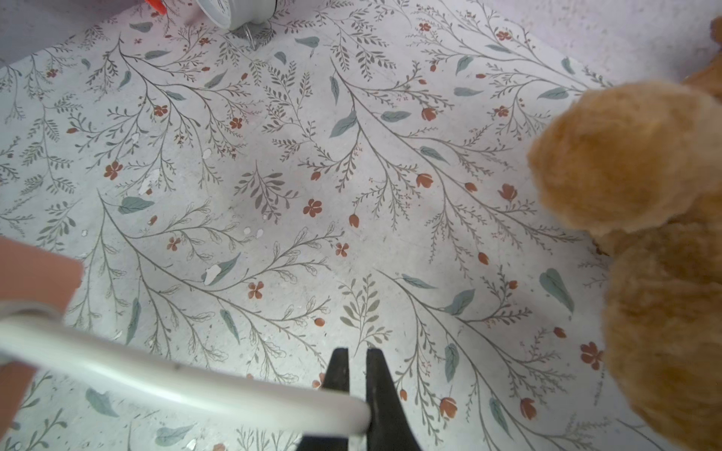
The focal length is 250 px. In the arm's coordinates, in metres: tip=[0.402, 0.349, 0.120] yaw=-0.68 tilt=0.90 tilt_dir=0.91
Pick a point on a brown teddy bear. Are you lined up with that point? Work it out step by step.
Brown teddy bear: at (625, 160)
Going straight down, the gripper lands at: (363, 356)
Gap right in the image ≈ 0.102 m
Gap up in the image ≈ 0.067 m
Image right, in the arm's axes = (cos(yaw), sin(yaw)) = (cos(-0.68), sin(-0.68)) = (0.778, -0.629)
Image up, in the arm's axes = (-sin(yaw), cos(yaw)) = (0.629, 0.778)
Move = gap right × image right + gap up × image up = 0.102 × (0.778, -0.629) + 0.067 × (0.629, 0.778) = (0.121, -0.012) m
Goal = tip + move = (0.402, 0.349) + (0.121, -0.012) = (0.523, 0.337) m
Distance to move = √(0.121² + (-0.012)²) = 0.122 m
Lined up (within 0.02 m)? 0.122 ≥ 0.02, so no
